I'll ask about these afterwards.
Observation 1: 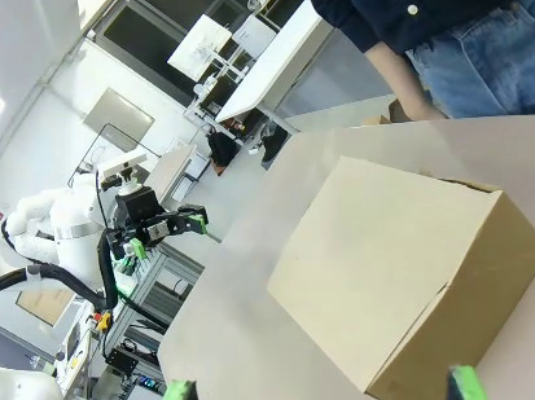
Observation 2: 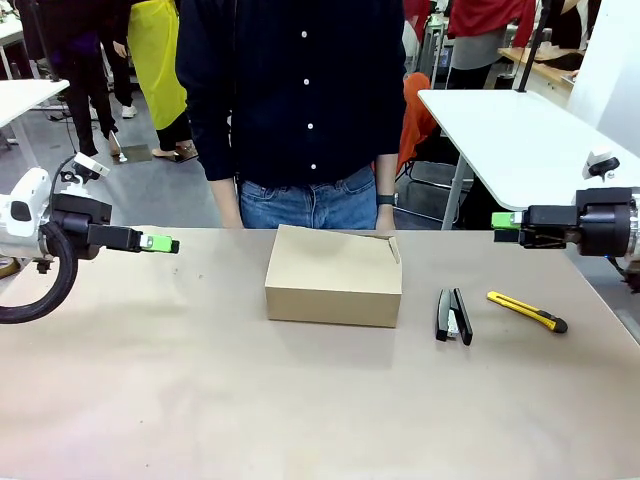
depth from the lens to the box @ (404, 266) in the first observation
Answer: 14.7 inches.
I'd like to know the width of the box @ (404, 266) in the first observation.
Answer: 7.1 inches.
